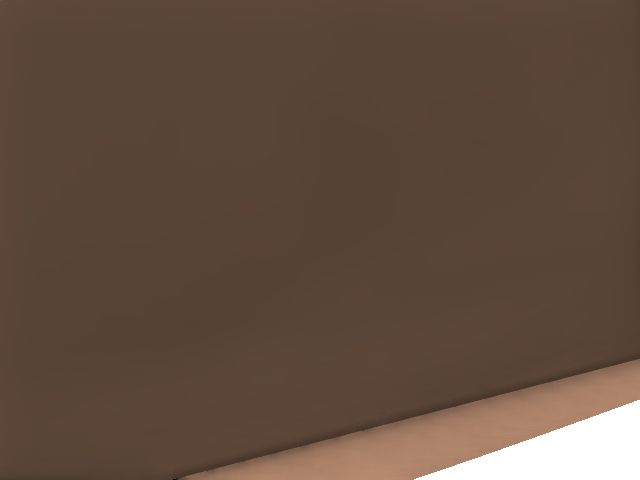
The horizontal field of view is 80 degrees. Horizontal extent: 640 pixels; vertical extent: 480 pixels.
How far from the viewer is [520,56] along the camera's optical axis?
0.073 m

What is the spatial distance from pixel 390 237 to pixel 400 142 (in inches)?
1.34

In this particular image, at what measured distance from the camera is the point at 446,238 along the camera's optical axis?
0.388 feet

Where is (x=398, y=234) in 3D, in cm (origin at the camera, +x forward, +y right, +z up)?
(11.0, 2.3, 0.2)

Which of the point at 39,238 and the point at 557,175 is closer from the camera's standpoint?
the point at 39,238

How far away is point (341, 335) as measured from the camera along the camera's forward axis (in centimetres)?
15.5

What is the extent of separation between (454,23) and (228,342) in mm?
115

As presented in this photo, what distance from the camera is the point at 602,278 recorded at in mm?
184

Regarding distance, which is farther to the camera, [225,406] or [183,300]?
[225,406]

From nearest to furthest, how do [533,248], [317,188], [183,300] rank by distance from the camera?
[317,188] → [183,300] → [533,248]

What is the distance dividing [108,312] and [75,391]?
53 millimetres

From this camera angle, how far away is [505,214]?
11.6cm

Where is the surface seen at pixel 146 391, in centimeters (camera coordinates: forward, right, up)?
(14.8, -6.7, -5.9)

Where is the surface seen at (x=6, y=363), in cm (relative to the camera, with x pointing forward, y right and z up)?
(10.8, -8.9, -3.5)

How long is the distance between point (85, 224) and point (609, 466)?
44.9cm

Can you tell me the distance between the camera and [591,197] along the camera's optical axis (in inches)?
4.80

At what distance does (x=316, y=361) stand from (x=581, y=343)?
0.227 meters

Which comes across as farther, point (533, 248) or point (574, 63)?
point (533, 248)

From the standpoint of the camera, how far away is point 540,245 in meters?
0.139

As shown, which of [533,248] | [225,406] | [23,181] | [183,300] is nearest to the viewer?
[23,181]

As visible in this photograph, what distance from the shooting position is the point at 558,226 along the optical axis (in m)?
0.131

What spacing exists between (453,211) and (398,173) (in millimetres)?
27

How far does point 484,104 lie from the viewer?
0.264 feet
